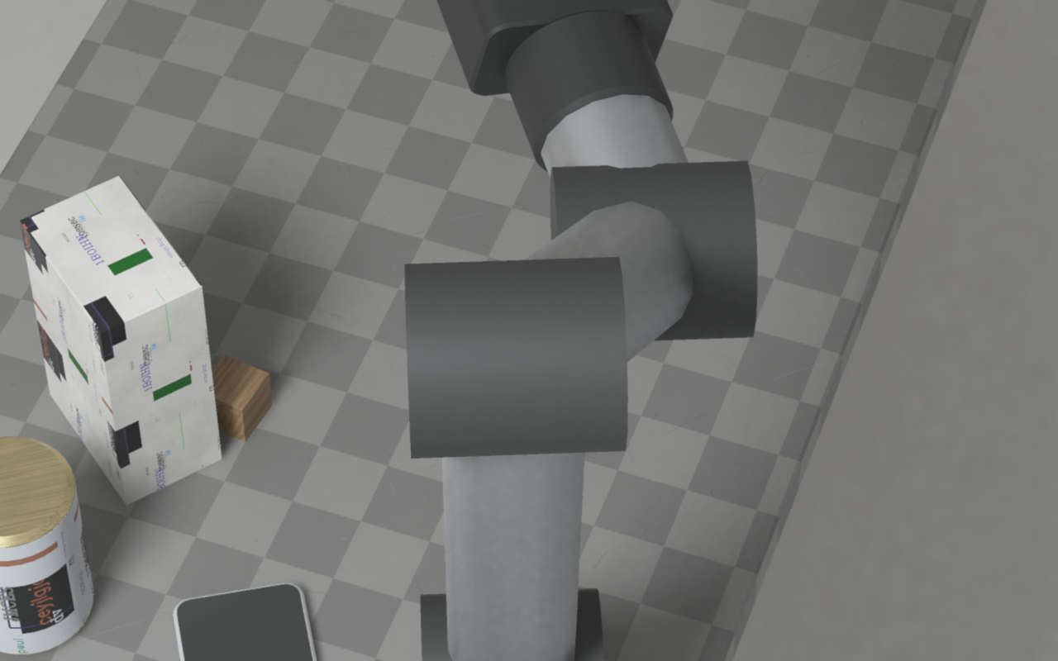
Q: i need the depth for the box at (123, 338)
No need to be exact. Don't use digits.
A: one hundred eighty-six centimetres
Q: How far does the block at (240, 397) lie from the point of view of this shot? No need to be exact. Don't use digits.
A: one hundred ninety-seven centimetres
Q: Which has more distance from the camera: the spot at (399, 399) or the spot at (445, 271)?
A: the spot at (399, 399)
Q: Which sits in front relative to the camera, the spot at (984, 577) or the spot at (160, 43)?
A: the spot at (160, 43)
